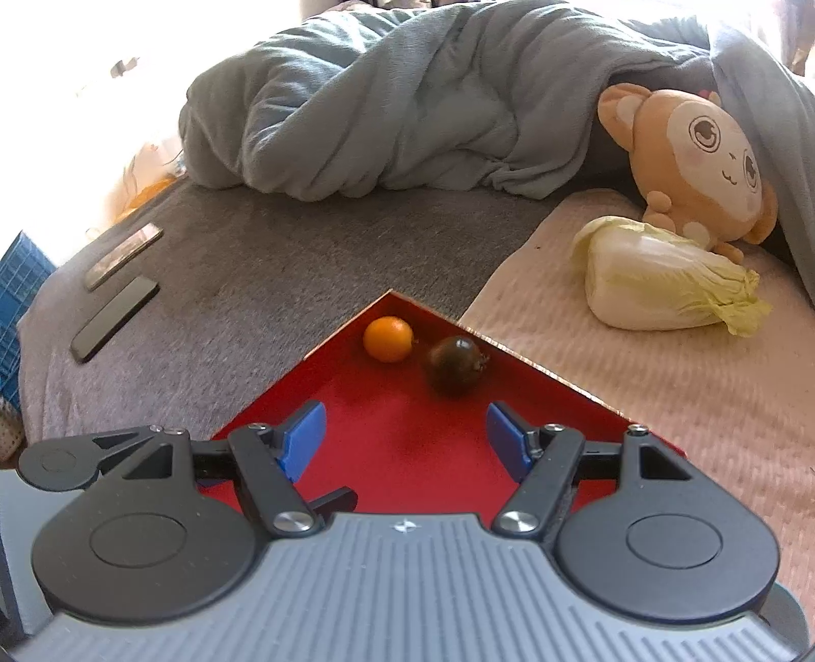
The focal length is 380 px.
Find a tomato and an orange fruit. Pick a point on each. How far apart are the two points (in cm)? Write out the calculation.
Tomato: pixel (454, 364), depth ≈ 23.8 cm
Orange fruit: pixel (388, 339), depth ≈ 26.6 cm
Difference across the image ≈ 4.5 cm
Depth difference = 26.6 - 23.8 = 2.8 cm
Total distance = sqrt(difference across the image^2 + depth difference^2) = sqrt(4.5^2 + 2.8^2) = 5.3 cm
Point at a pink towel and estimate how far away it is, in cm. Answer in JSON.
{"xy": [671, 382], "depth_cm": 22.4}
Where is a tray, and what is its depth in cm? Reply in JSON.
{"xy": [408, 459], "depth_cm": 22.9}
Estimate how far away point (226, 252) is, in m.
0.443
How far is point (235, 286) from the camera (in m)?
0.387
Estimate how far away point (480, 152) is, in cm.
43.3
